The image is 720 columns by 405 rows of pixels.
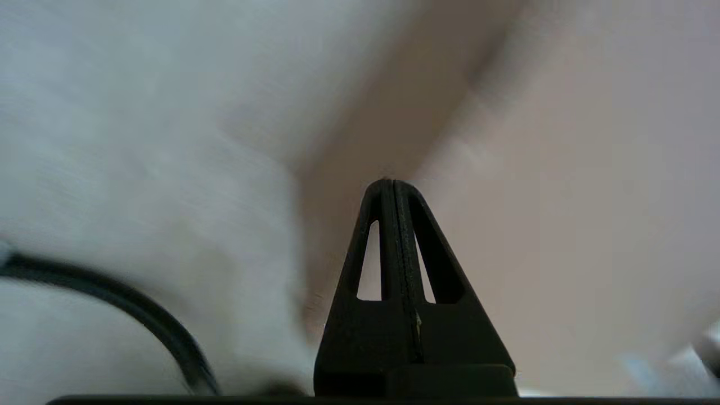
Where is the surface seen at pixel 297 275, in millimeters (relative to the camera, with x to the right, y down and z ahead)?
(-63, 74, 383)

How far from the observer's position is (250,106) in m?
0.276

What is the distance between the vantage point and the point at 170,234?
1.076 feet

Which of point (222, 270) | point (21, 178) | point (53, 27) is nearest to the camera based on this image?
point (53, 27)

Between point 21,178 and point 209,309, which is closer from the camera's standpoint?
point 21,178

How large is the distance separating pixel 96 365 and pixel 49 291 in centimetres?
12.2

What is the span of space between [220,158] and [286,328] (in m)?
0.227

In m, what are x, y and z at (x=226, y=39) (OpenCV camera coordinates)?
(-0.089, -0.113, 0.247)

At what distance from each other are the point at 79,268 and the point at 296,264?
0.196m

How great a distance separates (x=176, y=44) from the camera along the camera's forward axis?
244 mm

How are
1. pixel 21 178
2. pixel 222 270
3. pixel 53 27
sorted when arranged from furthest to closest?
pixel 222 270 → pixel 21 178 → pixel 53 27

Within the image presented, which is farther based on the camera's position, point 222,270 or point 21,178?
point 222,270

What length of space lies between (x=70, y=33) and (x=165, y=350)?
333mm

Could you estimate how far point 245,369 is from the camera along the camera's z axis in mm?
457

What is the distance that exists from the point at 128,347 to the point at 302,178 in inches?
11.30

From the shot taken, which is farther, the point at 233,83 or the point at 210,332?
the point at 210,332

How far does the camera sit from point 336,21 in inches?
9.93

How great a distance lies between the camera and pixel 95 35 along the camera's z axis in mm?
233

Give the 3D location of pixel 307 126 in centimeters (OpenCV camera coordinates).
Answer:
(-4.0, -6.4, 29.3)

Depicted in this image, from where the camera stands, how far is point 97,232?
1.027 ft

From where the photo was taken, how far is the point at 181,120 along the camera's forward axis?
0.896 ft

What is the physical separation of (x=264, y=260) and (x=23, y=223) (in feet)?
0.647

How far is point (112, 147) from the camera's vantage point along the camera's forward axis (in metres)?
0.275
